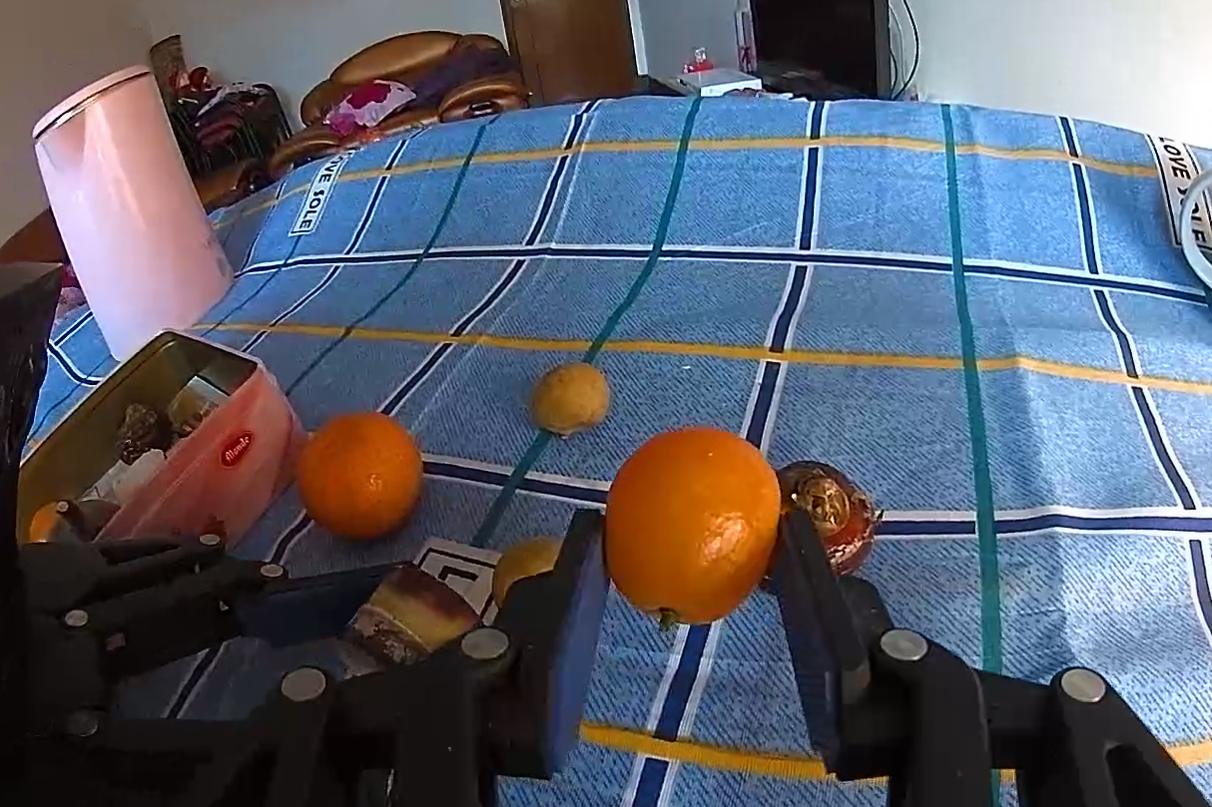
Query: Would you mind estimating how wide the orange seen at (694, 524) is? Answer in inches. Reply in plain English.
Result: The width of the orange seen at (694, 524) is 1.2 inches.
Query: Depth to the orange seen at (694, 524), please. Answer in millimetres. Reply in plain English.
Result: Looking through the camera, the orange seen at (694, 524) is about 104 millimetres away.
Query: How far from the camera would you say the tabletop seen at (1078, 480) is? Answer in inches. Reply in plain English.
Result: The depth of the tabletop seen at (1078, 480) is 6.6 inches.
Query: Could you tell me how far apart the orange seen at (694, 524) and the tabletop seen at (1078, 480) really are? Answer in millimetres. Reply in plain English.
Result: Between the orange seen at (694, 524) and the tabletop seen at (1078, 480), the distance is 142 millimetres.
